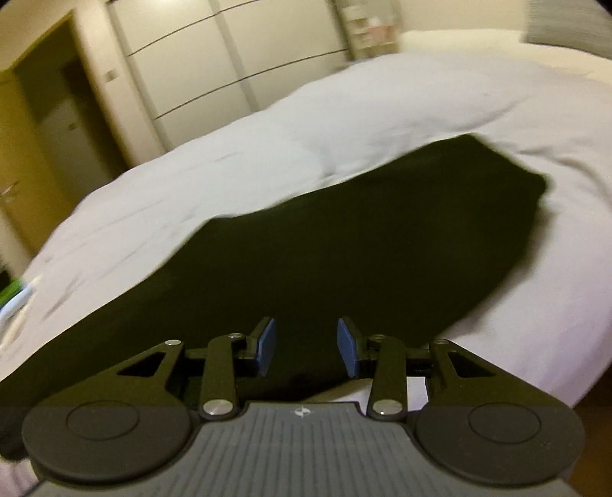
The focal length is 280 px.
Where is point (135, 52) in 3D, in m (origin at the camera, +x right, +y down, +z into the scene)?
(-1.390, -1.706, 1.517)

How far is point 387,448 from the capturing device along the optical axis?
0.147 feet

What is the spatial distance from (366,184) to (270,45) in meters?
2.212

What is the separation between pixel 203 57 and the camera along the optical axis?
170.7 cm

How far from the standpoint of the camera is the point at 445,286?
19.7cm

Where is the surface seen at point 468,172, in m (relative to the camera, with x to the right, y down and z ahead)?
(0.165, -0.093, 0.250)

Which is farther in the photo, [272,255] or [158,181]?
[158,181]

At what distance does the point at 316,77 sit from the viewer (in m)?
1.993

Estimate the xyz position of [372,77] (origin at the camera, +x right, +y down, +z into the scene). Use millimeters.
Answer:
(185, -529, 676)

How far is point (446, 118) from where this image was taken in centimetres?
47.0

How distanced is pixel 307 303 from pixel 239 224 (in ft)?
0.455

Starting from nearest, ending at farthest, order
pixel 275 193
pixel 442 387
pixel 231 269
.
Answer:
pixel 442 387 → pixel 231 269 → pixel 275 193

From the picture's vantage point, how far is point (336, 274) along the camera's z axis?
0.232 m

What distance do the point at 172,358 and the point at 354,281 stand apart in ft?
0.545

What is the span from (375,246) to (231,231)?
0.158 meters

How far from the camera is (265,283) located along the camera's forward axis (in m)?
0.244

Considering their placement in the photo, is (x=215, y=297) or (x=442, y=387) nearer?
(x=442, y=387)

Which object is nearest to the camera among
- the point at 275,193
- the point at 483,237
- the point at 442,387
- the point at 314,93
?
the point at 442,387

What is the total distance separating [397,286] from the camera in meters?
0.209

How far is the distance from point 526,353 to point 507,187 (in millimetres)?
154

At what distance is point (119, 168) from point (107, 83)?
158.1 centimetres

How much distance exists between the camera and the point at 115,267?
1.549 ft

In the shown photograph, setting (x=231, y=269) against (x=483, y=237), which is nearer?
(x=483, y=237)
